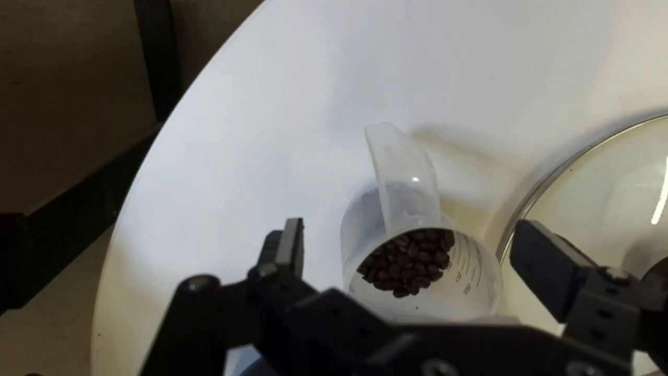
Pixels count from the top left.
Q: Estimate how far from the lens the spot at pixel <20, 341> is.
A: 1298 mm.
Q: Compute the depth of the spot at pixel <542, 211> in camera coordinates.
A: 281 mm.
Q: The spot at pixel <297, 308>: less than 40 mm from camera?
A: No.
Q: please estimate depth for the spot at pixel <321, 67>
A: 247 mm.
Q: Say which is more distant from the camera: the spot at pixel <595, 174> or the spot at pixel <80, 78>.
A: The spot at pixel <80, 78>.
